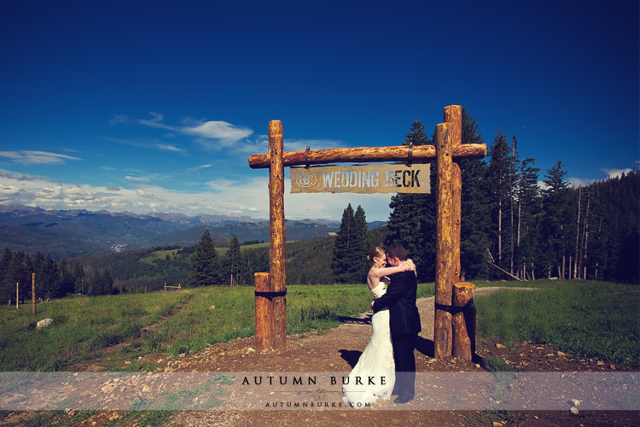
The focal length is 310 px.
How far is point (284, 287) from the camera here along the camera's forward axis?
22.7ft

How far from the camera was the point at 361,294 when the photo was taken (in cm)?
1658

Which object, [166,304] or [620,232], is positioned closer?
[166,304]

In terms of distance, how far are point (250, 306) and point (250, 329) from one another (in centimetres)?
714

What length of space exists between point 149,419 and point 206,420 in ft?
3.17

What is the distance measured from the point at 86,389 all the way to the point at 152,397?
2130mm

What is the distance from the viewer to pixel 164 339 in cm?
1067

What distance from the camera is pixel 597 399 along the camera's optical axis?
14.5ft

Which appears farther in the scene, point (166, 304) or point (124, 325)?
point (166, 304)

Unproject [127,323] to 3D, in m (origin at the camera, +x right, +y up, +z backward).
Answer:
(-8.27, -4.71, -13.10)

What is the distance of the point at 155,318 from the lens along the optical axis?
14.9 meters

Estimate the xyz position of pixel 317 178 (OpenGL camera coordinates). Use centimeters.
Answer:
(-5, 76, -669)

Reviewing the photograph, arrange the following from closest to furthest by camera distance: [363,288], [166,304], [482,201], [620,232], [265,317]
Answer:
[265,317], [166,304], [363,288], [482,201], [620,232]

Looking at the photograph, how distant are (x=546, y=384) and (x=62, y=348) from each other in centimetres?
1275

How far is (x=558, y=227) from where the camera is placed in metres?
39.2

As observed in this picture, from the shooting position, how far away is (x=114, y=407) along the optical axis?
518 centimetres

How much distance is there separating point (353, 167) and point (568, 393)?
16.9 feet

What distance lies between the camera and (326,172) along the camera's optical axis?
6629 mm

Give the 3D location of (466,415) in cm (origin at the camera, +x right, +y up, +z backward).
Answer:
(207, -285, -431)

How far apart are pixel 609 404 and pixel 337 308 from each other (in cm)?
832

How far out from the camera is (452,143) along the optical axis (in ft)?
19.4

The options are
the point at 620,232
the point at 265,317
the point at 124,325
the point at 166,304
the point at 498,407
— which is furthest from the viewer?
the point at 620,232

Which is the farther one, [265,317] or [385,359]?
[265,317]
